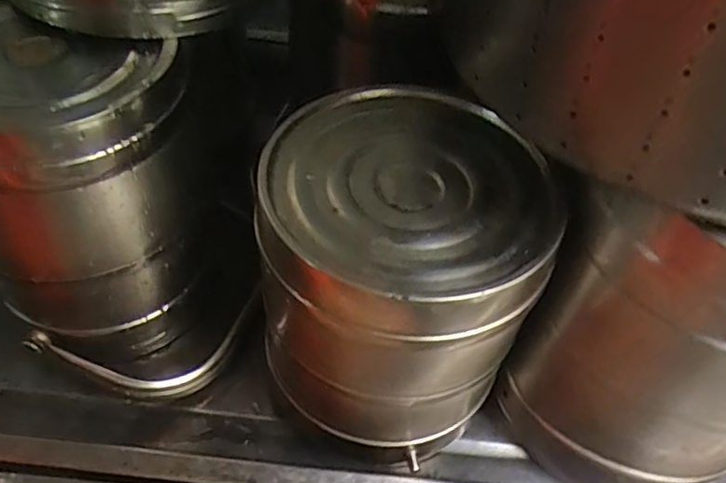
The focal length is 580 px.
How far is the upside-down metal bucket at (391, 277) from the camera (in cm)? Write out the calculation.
Edges: (409, 87), (409, 470)
True size: about 19.3 cm
Size in pixels = 470 - 87 = 383 px
Depth = focal length * true size / size in pixels = 580 * 19.3 / 383 = 29.2 cm
